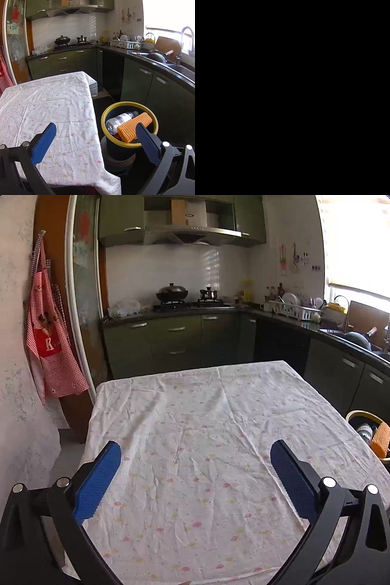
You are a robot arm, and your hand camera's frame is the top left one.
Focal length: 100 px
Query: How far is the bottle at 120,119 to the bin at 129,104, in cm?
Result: They're about 12.0cm apart.
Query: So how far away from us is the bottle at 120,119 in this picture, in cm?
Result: Depth: 32.1cm.
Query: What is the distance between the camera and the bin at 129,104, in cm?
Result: That's 41.1cm.
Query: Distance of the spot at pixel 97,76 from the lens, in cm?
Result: 180.4cm or so.
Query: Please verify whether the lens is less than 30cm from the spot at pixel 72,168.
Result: Yes
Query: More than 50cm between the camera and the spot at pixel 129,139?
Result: No
